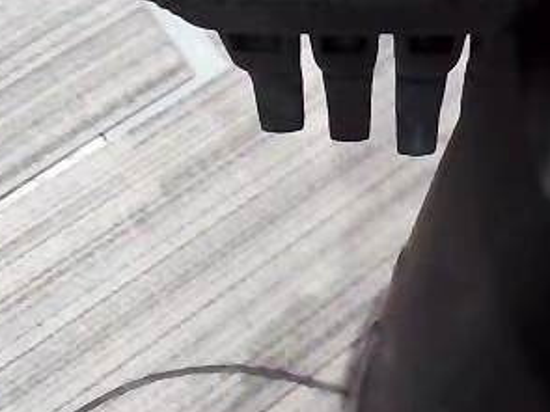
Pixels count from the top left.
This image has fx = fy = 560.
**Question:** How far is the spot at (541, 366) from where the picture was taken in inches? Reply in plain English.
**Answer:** 3.0 in from the camera.

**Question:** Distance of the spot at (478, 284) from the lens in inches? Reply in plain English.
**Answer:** I'd estimate 3.0 in.

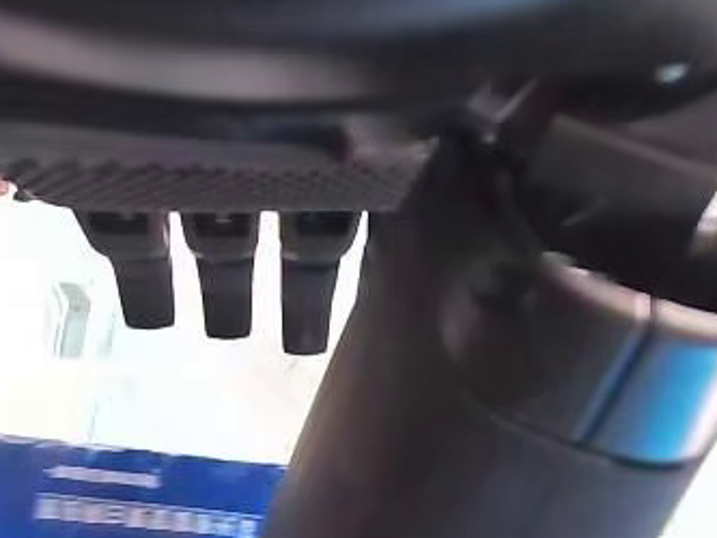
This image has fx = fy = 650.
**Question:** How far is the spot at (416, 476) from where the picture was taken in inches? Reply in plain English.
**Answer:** 2.4 in from the camera.

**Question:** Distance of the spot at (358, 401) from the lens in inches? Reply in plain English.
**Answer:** I'd estimate 2.6 in.

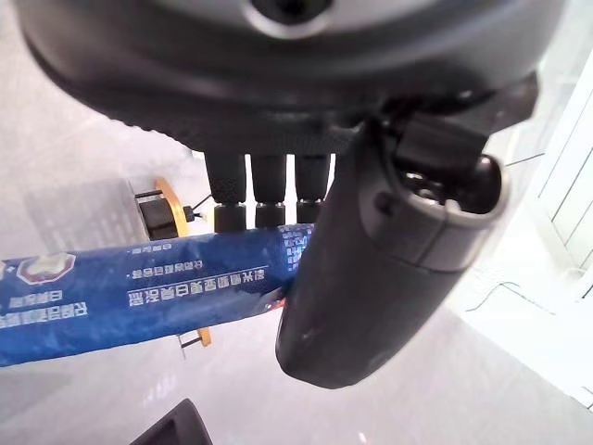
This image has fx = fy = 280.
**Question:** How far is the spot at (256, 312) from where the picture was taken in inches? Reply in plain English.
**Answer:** 4.1 in from the camera.

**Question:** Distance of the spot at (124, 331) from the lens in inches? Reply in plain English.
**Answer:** I'd estimate 3.5 in.

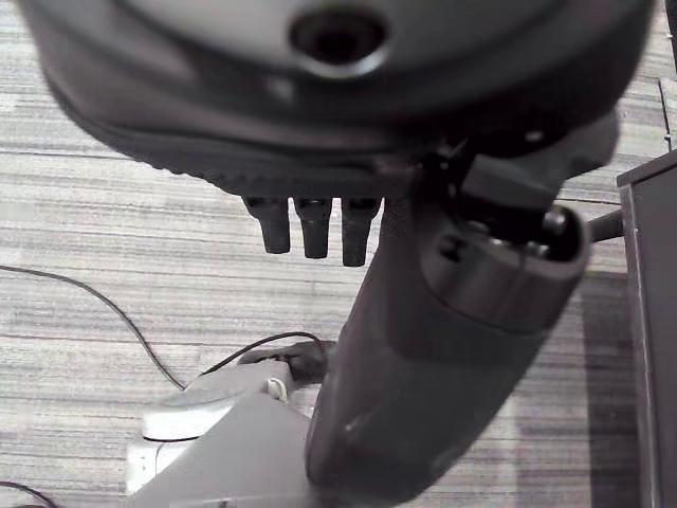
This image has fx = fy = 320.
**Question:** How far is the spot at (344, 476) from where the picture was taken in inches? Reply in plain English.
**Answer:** 5.3 in from the camera.

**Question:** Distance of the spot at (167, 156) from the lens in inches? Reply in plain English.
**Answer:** I'd estimate 2.5 in.

